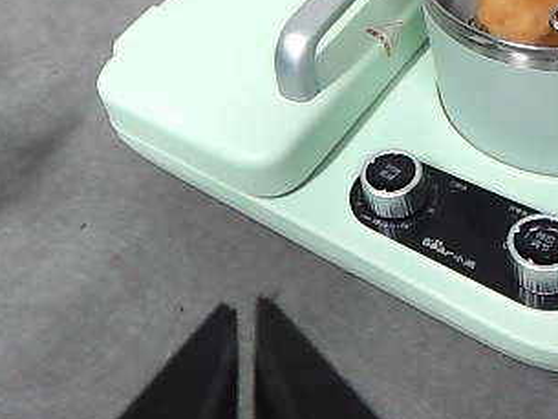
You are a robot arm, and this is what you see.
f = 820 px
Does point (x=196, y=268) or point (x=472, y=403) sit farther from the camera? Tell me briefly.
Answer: Looking at point (x=196, y=268) and point (x=472, y=403), the one further back is point (x=196, y=268).
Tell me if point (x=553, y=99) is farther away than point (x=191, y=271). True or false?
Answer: false
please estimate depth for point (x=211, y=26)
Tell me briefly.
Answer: The distance from the camera to point (x=211, y=26) is 20.9 inches.
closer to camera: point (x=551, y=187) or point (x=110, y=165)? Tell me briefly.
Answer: In the comparison between point (x=551, y=187) and point (x=110, y=165), the closer to the camera is point (x=551, y=187).
